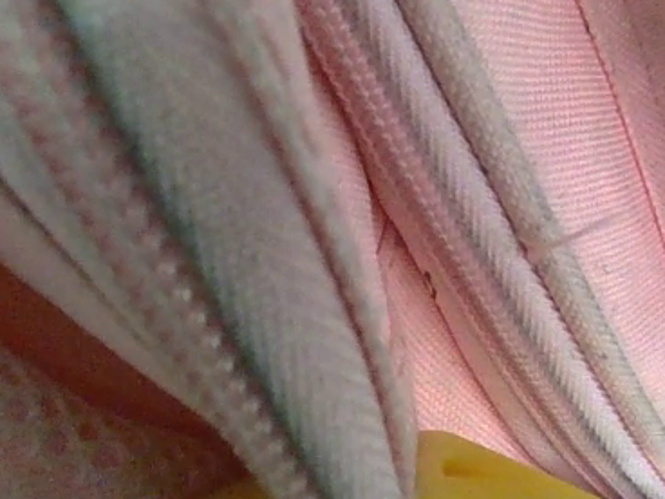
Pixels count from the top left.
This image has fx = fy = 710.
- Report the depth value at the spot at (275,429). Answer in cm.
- 5.8 centimeters
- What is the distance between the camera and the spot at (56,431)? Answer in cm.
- 6.9 centimeters
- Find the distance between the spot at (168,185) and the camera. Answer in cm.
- 5.4 centimeters
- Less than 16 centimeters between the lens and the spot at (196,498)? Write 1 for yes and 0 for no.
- 1
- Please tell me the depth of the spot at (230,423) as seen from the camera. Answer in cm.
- 5.9 centimeters
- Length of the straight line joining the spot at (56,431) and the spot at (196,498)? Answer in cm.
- 1.5 centimeters
